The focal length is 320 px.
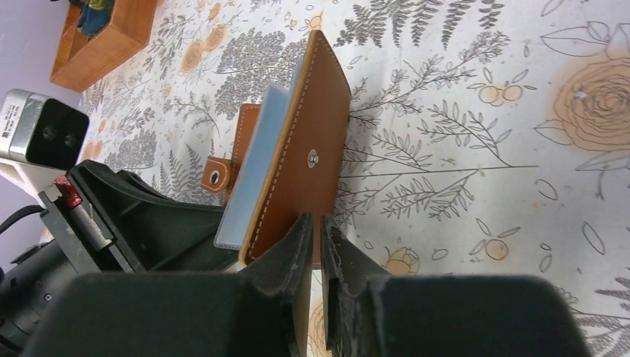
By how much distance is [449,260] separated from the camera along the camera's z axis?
157 millimetres

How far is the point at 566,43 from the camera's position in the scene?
0.147m

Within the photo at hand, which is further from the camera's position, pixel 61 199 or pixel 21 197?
pixel 21 197

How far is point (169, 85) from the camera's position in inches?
14.97

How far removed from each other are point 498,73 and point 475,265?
0.318 ft

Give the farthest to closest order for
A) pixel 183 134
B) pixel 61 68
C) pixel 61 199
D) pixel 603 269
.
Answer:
pixel 61 68, pixel 183 134, pixel 61 199, pixel 603 269

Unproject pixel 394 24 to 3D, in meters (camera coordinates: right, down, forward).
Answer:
(0.050, -0.102, 0.206)

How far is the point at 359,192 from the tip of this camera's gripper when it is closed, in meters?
0.054

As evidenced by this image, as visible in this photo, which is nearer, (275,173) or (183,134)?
(275,173)

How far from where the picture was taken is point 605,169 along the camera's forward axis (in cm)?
12.9

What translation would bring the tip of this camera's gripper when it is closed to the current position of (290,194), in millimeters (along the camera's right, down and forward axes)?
(-12, -13, -3)

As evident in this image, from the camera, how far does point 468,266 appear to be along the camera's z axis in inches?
5.95

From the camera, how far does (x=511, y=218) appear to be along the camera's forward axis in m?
0.145

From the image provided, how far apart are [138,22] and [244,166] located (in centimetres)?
40.7

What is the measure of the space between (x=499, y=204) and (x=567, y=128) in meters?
0.043

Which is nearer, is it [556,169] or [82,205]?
[556,169]

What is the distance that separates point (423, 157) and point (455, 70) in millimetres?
51

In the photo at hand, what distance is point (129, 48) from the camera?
1.499 feet

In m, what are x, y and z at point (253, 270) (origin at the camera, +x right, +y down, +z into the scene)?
(-0.017, 0.023, 0.083)

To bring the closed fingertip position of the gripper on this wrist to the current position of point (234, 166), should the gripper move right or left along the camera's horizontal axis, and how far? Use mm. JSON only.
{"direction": "left", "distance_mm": 54}

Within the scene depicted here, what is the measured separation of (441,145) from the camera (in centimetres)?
17.1

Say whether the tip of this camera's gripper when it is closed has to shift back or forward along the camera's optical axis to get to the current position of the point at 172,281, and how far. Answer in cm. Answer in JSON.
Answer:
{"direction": "back", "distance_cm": 11.5}

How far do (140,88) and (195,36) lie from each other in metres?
0.122

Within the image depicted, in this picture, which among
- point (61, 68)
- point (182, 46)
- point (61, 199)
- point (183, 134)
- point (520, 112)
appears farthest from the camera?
point (61, 68)

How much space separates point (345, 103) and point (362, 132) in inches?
0.81

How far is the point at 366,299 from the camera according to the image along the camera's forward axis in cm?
4.0

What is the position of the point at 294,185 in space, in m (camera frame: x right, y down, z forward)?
(-0.011, 0.002, 0.148)
